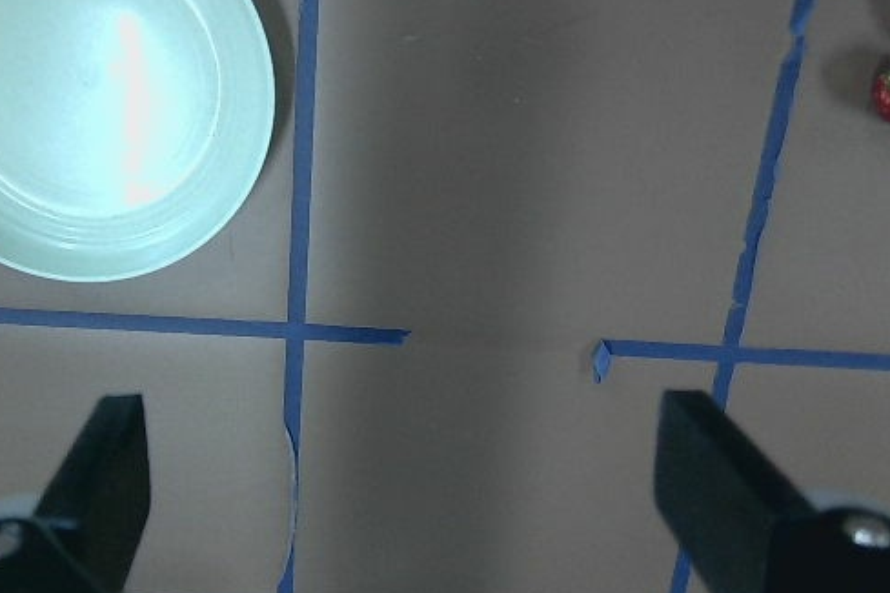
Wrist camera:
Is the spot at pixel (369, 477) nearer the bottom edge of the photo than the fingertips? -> Yes.
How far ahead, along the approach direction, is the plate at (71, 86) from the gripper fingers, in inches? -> 10.9 in.
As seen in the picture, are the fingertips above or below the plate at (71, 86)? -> Below.
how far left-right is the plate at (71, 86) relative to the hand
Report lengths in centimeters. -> 15.0 cm left.
